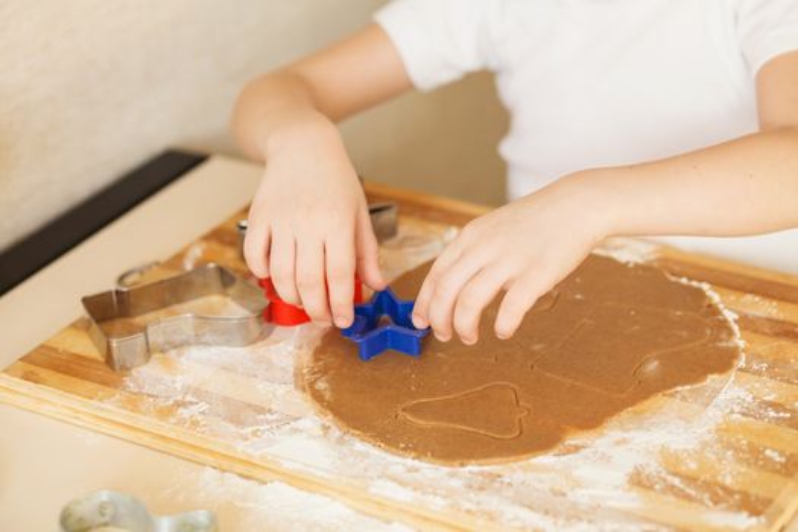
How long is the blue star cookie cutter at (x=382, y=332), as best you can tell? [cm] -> Approx. 5.2 centimetres.
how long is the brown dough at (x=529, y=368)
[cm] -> Approx. 23.7 centimetres.
